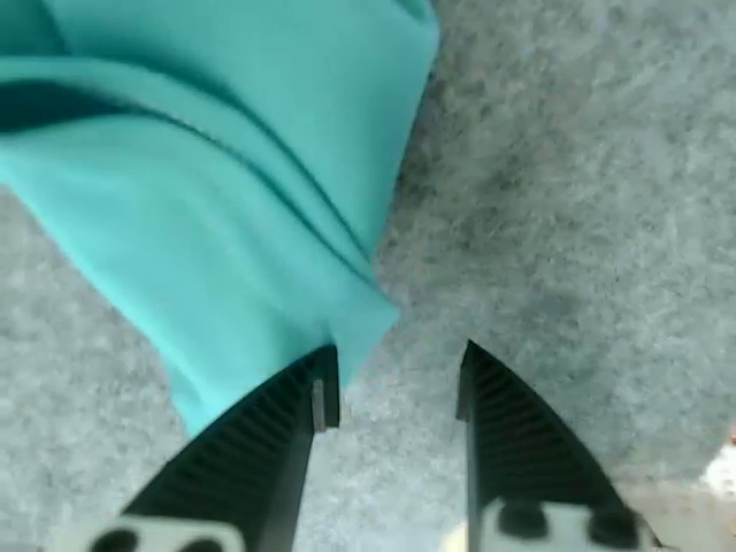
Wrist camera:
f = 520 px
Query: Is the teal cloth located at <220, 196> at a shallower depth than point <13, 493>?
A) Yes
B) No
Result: A
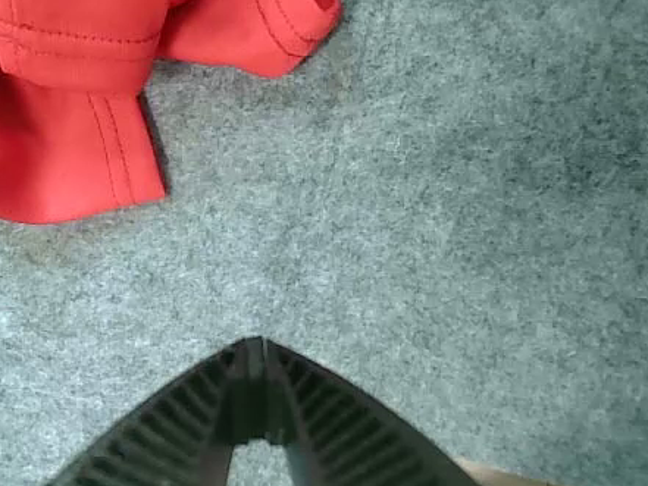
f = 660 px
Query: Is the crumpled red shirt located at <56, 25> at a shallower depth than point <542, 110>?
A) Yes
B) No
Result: A
